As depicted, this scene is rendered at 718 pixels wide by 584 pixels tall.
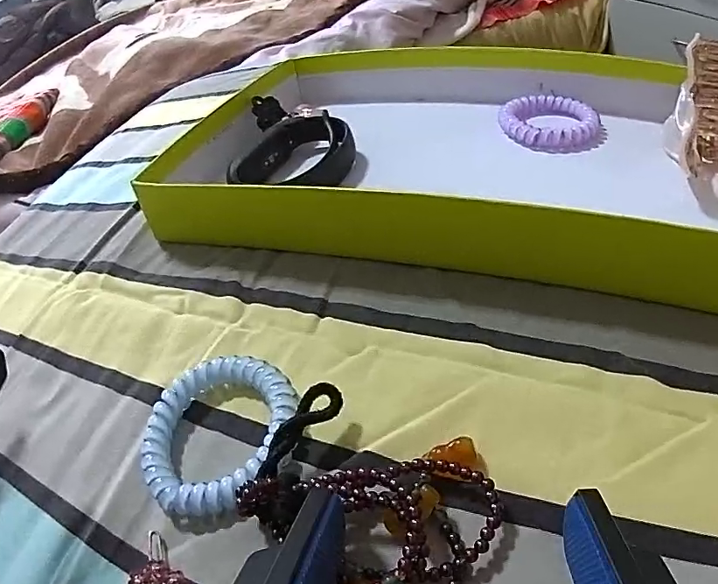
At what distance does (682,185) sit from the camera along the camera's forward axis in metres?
0.199

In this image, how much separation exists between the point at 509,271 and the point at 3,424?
212mm

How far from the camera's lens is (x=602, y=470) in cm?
12.0

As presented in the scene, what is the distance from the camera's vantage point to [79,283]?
0.246 meters

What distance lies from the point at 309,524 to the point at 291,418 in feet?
0.177

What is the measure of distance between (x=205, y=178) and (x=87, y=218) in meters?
0.091

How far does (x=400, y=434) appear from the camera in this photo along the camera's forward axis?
0.143 metres

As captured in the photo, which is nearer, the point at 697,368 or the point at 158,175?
the point at 697,368

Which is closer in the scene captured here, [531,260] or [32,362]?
[531,260]

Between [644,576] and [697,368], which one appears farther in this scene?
[697,368]

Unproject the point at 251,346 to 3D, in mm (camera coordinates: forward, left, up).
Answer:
(183, 37, -18)

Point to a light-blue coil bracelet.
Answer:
[214, 445]

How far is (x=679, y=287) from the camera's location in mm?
147

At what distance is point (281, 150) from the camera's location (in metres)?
0.268

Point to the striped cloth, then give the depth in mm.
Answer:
[716,445], 115 mm

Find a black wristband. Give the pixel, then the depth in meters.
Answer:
(297, 153), 0.277 meters

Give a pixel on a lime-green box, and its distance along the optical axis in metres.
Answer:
[472, 253], 0.176 metres

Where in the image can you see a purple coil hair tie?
(550,123)

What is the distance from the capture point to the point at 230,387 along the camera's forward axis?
171 mm

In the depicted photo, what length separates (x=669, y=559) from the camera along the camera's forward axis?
0.320 ft

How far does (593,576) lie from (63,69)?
4.575 ft

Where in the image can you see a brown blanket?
(148,42)

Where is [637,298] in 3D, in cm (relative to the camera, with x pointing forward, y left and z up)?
(15.8, -8.9, 0.0)
